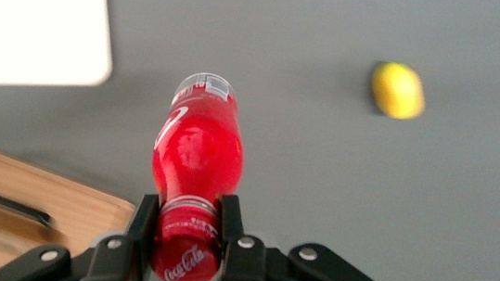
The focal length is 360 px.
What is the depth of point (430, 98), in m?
0.550
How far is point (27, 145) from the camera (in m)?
0.561
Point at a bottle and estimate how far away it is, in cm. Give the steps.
Position in the image: (197, 147)
Edges: (154, 180), (238, 181)
Size in the image = √((238 - 154)² + (181 - 180)²) = 84 px
Physical size ≈ 4.2 cm
Depth = focal length · physical size / size in the image = 360 · 4.2 / 84 = 18.0 cm
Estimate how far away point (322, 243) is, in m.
0.644
